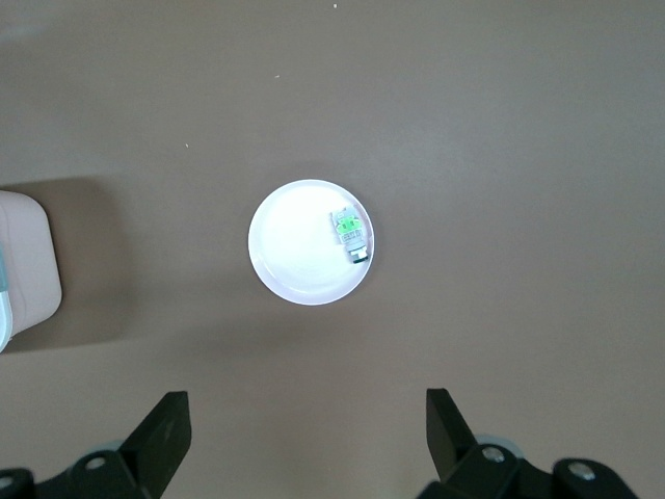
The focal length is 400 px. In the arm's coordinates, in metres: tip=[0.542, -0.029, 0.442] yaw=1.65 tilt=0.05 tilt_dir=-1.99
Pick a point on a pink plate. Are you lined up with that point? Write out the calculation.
Pink plate: pixel (296, 251)
Going straight down, the gripper lands at: (338, 263)
Offset right in the picture ≈ -0.062 m
Offset up in the picture ≈ 0.019 m
Picture right, in the arm's axes = (cos(yaw), sin(yaw)) = (cos(1.65), sin(1.65)) = (-0.079, 0.997)
Picture up, in the arm's axes = (-sin(yaw), cos(yaw)) = (-0.997, -0.079)
Move = offset right × picture right + offset up × picture up = -0.062 × (-0.079, 0.997) + 0.019 × (-0.997, -0.079) = (-0.014, -0.063) m
Target = tip + move = (0.542, -0.029) + (-0.014, -0.063) = (0.528, -0.092) m
Length of the move = √((-0.014)² + (-0.063)²) = 0.065 m
Lined up (within 0.02 m)? 0.065 ≥ 0.02, so no
